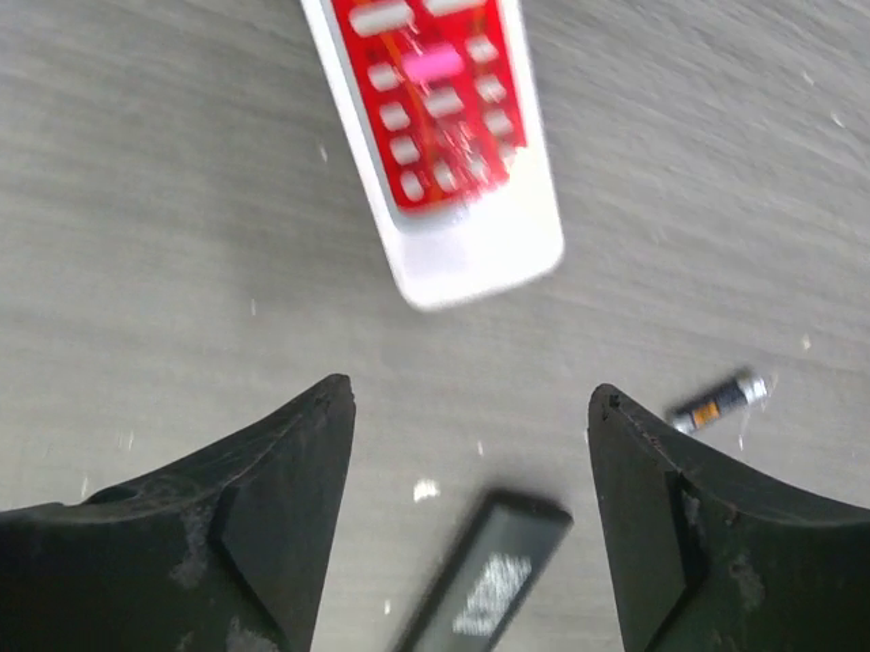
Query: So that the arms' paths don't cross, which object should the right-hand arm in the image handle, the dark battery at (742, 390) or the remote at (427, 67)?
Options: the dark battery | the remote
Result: the dark battery
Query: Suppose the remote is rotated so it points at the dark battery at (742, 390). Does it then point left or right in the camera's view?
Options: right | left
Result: right
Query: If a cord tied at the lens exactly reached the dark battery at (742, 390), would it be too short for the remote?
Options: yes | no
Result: no
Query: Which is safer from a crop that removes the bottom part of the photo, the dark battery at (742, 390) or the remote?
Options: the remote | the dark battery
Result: the remote
